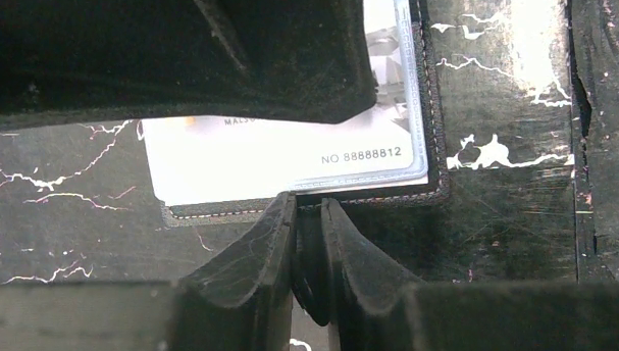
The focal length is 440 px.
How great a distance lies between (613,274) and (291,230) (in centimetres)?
10.5

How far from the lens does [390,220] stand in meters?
0.15

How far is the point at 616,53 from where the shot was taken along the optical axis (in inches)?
5.07

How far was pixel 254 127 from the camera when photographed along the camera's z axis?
14.4 cm

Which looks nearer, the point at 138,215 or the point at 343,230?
the point at 343,230

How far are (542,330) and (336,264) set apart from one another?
0.193 ft

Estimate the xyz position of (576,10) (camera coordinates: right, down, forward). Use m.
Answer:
(0.079, -0.048, 0.125)

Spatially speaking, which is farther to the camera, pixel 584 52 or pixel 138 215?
pixel 138 215

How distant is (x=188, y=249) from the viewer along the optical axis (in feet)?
0.57

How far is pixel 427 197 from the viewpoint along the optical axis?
0.476 feet

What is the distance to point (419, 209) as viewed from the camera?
14.7 centimetres

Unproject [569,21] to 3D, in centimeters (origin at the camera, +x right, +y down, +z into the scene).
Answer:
(7.6, -4.5, 12.5)

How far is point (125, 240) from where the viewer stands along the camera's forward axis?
0.18 m

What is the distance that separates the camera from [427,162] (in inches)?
5.35

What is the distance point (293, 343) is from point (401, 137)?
3.52 inches

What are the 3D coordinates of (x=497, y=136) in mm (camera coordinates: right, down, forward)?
(59, -12, 136)

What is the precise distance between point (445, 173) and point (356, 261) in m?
0.07

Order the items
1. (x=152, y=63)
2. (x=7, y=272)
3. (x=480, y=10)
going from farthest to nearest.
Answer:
1. (x=7, y=272)
2. (x=480, y=10)
3. (x=152, y=63)

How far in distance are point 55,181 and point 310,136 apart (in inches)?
4.57

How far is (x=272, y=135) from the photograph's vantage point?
0.14m

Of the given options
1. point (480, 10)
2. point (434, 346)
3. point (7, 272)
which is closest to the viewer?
point (434, 346)

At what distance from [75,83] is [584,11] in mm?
135

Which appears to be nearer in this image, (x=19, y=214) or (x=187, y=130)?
(x=187, y=130)
